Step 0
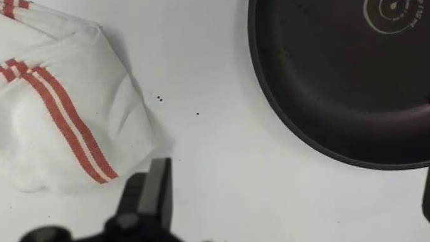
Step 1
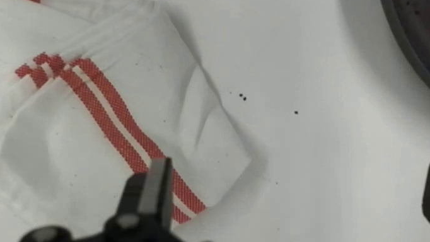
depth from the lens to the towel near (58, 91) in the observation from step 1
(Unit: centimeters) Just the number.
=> 30.6
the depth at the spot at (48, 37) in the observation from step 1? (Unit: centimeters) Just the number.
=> 31.8
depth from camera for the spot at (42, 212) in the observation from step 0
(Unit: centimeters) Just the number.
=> 53.6
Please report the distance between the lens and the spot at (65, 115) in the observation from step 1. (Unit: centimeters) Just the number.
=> 31.1
